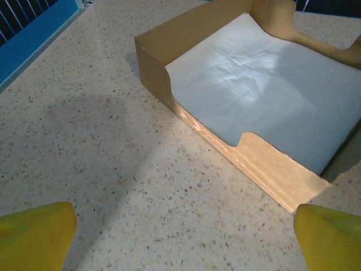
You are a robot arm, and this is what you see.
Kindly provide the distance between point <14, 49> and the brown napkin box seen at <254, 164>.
14.7 inches
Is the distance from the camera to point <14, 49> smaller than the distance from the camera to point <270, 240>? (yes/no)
no
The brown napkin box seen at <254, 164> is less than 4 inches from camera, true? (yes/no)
no
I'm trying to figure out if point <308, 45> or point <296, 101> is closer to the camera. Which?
point <296, 101>
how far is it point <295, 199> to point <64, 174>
7.4 inches
